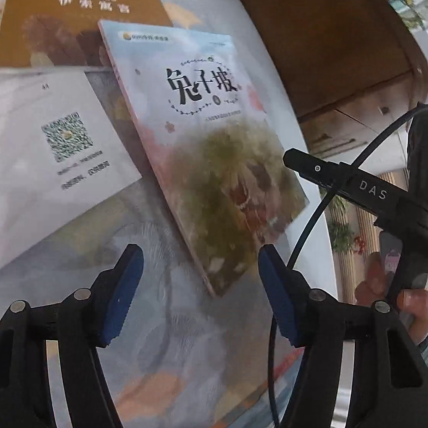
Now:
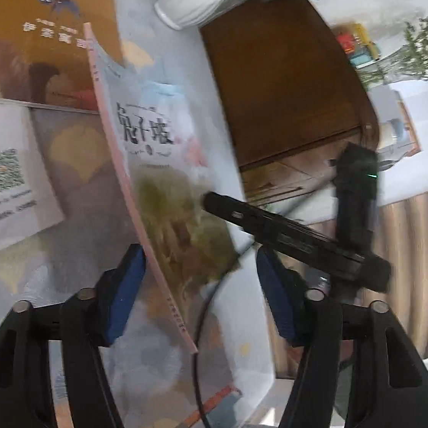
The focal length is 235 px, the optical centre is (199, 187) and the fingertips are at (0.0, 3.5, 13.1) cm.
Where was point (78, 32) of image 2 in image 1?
out of view
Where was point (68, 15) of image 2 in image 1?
out of view
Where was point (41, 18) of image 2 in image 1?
out of view
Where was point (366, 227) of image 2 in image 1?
out of view
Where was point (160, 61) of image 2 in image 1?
[206, 19]
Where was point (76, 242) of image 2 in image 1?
[157, 199]
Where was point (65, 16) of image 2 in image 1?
out of view
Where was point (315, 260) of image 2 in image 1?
[392, 212]
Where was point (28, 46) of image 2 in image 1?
[70, 17]
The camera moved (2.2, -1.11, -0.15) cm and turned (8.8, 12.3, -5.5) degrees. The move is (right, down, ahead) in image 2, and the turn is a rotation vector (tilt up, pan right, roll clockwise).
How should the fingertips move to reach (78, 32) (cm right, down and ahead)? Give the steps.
Same point in image 1: out of view, so can't triangulate
Estimated depth ≈ 16.9 cm
Right of the camera ≈ -11.7 cm
Down from the camera ≈ -15.1 cm
Offset = (right, down, depth) - fingertips = (-11.7, -15.1, 16.9) - (0.0, 3.5, 13.1) = (-11.7, -18.6, 3.8) cm
Between the fingers? no
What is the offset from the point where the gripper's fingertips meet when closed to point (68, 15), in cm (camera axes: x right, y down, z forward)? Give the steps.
Same point in image 1: out of view, so can't triangulate
Estimated depth ≈ 15.9 cm
Right of the camera ≈ -13.0 cm
Down from the camera ≈ -17.2 cm
Offset = (right, down, depth) - fingertips = (-13.0, -17.2, 15.9) - (0.0, 3.5, 13.1) = (-13.0, -20.7, 2.8) cm
Between the fingers? no
